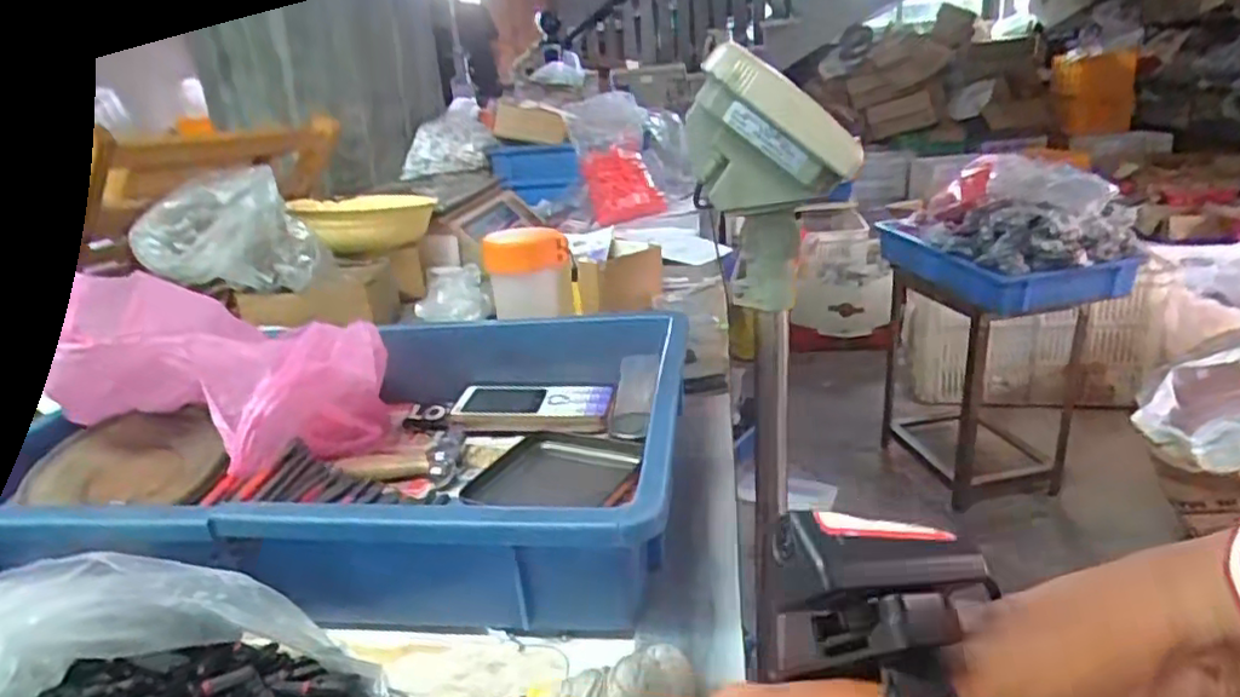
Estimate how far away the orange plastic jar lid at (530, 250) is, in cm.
68.6
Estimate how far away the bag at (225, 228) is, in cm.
78.9
